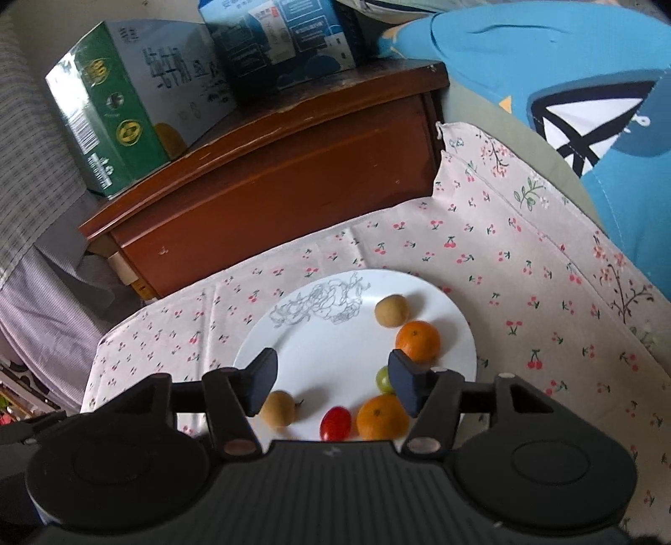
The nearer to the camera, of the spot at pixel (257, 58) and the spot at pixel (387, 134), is the spot at pixel (387, 134).
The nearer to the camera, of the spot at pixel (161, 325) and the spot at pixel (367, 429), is the spot at pixel (367, 429).
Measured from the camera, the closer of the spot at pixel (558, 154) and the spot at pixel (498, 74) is the spot at pixel (558, 154).
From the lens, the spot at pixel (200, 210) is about thirty-four centimetres away.
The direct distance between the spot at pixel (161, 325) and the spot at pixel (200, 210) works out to seventeen centimetres.
